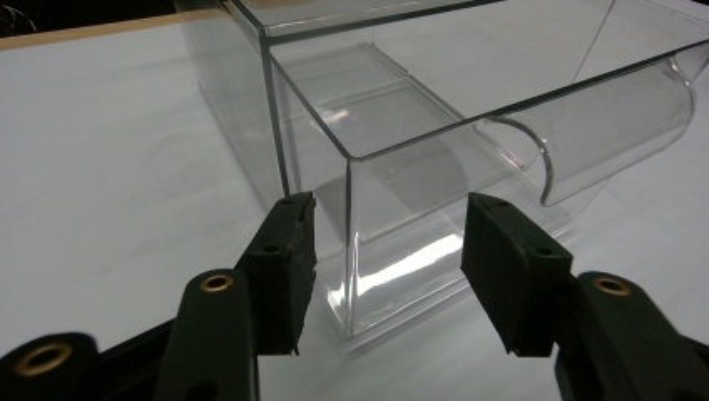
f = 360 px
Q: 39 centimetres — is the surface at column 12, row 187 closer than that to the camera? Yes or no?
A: Yes
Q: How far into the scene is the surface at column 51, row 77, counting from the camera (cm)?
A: 28.4 centimetres
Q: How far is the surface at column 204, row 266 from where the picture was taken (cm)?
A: 17.4 centimetres
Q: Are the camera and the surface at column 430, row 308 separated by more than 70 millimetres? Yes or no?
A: Yes
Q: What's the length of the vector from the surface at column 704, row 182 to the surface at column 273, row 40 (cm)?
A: 27.8 centimetres
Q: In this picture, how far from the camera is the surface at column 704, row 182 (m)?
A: 0.227 metres
